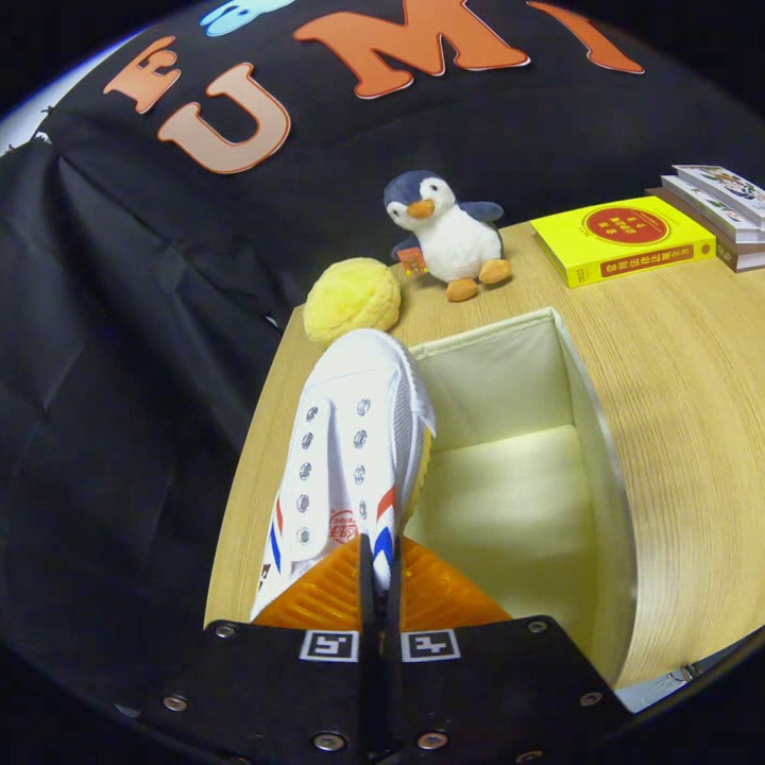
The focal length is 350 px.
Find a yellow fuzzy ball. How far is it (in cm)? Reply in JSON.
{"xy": [352, 300], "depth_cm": 46.7}
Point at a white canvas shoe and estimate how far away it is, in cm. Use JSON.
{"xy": [346, 446], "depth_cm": 16.1}
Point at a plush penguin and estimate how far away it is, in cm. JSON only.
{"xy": [447, 236], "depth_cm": 43.1}
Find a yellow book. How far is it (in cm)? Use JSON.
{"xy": [624, 241], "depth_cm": 34.9}
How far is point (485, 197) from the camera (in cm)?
57.5
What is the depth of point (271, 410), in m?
0.561
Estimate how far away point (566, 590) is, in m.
0.206
